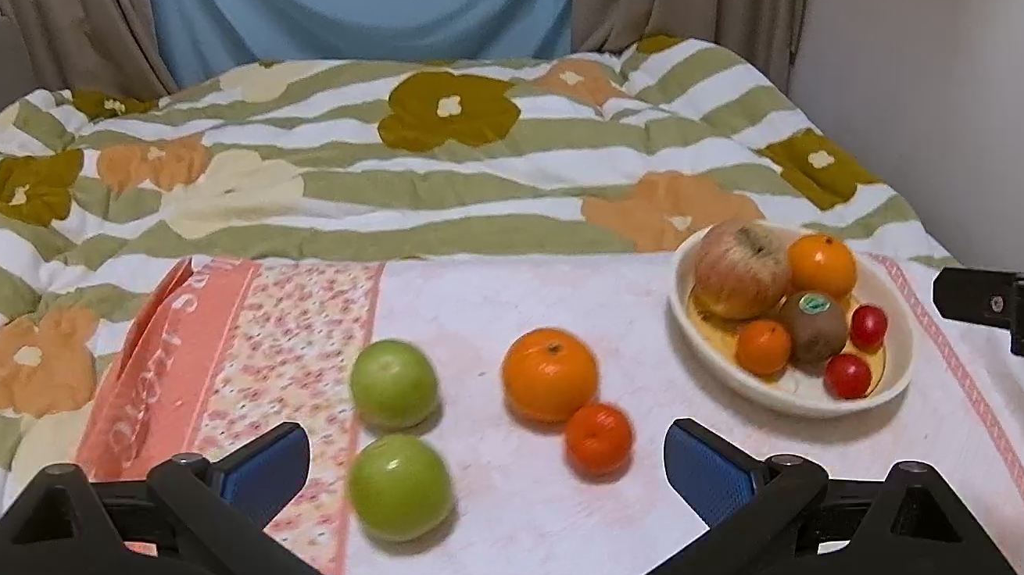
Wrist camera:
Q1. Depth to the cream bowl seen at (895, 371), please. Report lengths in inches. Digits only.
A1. 13.2

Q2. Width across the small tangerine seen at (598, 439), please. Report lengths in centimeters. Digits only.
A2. 3.9

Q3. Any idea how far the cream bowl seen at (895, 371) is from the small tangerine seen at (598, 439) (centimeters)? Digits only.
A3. 23.2

